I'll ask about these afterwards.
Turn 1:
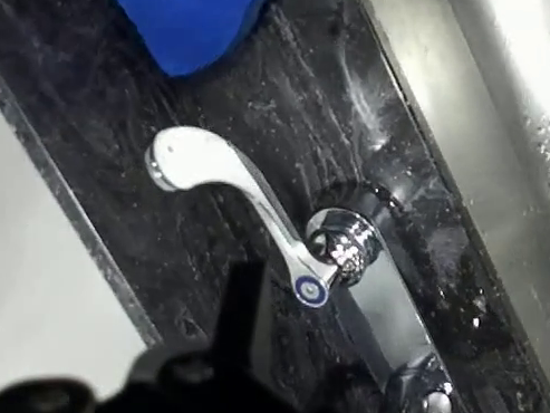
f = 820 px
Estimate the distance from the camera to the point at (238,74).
43.0 centimeters.
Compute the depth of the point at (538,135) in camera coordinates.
50.2 centimeters.
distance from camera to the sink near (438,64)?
43.8 centimeters.
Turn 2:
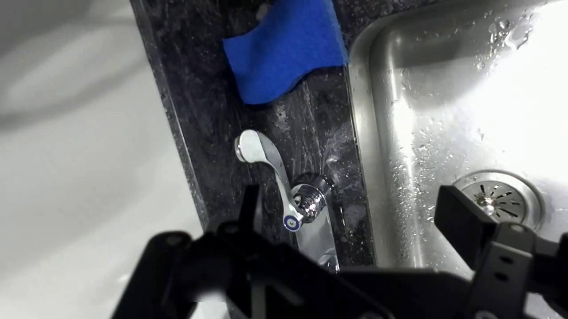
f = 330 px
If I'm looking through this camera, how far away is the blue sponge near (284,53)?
30.1 centimeters.
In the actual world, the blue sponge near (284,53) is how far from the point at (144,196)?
17.5 centimeters.
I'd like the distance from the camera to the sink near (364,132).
35.5 centimeters.
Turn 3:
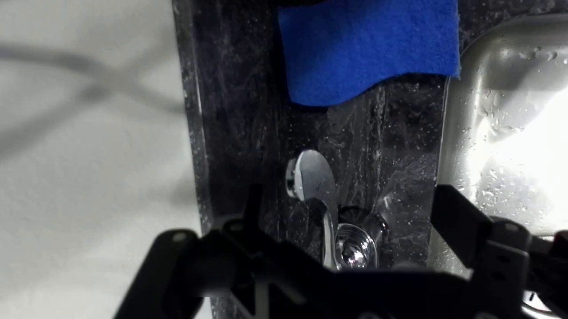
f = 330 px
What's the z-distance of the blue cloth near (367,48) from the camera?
20.9 centimeters.
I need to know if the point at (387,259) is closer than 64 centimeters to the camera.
Yes.
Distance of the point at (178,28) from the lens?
17.3 centimeters.
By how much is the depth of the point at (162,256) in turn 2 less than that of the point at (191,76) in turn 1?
34.7 centimeters.
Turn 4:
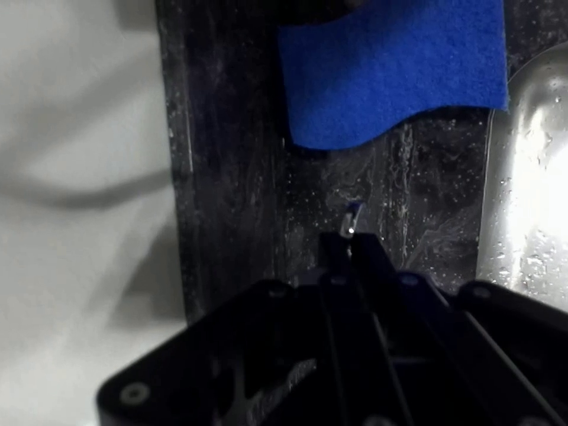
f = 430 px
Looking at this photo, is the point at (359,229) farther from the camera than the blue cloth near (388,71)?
Yes.
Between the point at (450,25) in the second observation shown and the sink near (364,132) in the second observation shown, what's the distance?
15.9 centimeters.
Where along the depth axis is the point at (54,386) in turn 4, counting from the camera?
15.6 centimeters.
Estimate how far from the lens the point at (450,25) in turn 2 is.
36.8 centimeters.
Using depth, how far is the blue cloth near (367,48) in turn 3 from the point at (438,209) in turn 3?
11.2 centimeters.
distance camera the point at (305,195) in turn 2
34.3 centimeters.
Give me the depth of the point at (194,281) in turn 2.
11.1 centimeters.
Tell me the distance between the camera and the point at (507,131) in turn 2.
39.3 centimeters.
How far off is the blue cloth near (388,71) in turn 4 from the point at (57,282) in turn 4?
18.2 centimeters.
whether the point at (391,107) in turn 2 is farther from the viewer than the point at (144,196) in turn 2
Yes.
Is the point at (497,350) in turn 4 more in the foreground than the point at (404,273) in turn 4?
Yes.
